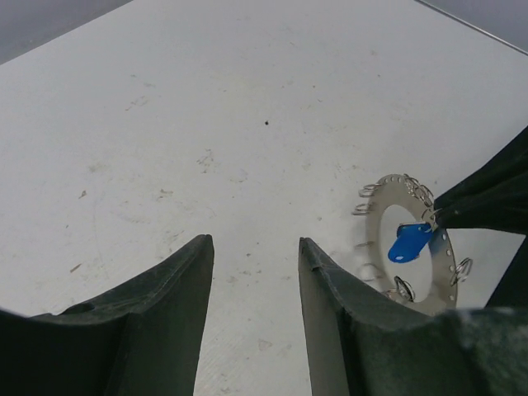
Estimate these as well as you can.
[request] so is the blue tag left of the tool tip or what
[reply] no
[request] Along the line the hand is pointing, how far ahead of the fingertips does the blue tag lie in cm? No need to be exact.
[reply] 6 centimetres
